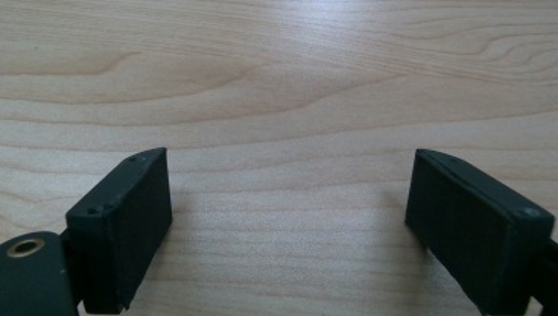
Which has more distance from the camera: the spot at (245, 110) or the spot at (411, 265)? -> the spot at (245, 110)
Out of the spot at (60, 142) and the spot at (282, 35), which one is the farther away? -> the spot at (282, 35)
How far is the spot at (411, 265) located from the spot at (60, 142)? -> 12.4 cm
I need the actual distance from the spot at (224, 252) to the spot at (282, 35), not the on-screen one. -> 9.4 cm
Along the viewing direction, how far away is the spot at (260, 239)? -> 10.2 cm
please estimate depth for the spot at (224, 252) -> 10.0 cm
